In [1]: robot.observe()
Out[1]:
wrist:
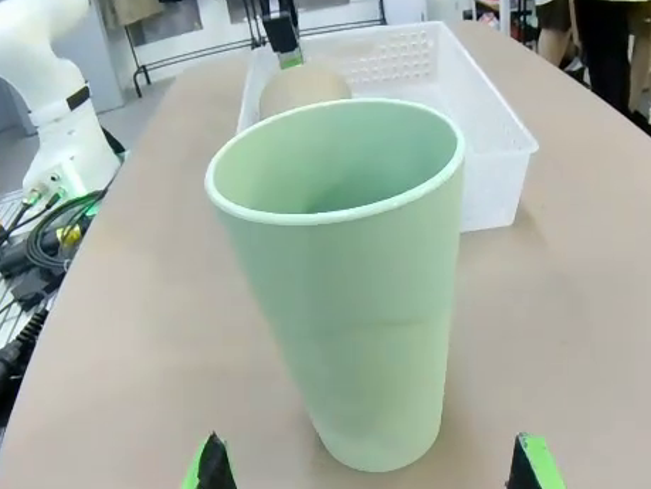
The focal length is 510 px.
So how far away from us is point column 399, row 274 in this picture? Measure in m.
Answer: 0.149 m
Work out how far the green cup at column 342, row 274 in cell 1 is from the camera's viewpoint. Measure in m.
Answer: 0.145 m
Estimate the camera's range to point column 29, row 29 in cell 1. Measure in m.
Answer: 0.642 m
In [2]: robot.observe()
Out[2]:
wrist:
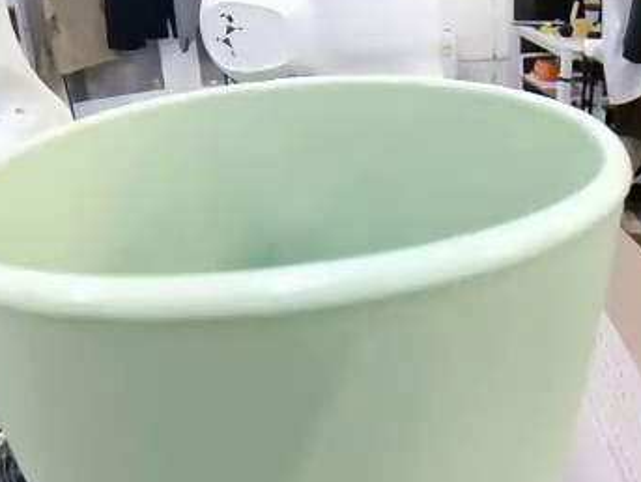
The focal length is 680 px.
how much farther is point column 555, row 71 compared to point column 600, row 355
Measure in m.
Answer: 2.441 m
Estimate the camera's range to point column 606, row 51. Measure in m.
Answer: 2.138 m
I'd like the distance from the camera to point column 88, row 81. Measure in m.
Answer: 3.807 m
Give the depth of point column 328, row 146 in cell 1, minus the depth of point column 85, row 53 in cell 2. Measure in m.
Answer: -3.356 m
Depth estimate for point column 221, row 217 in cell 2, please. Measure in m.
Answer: 0.124 m
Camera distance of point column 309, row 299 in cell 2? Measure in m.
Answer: 0.049 m
